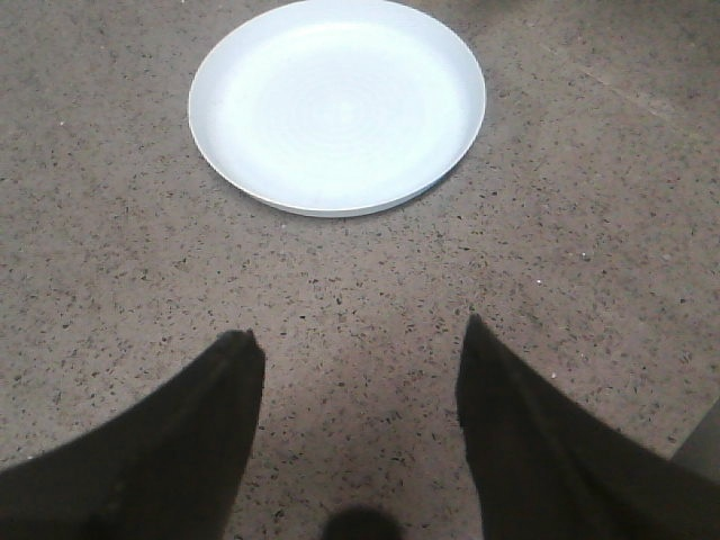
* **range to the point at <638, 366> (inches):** 10.5
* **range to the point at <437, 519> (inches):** 9.3
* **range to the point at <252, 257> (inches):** 12.1
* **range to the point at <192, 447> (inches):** 3.4
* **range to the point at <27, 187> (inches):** 13.4
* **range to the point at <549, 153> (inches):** 13.3
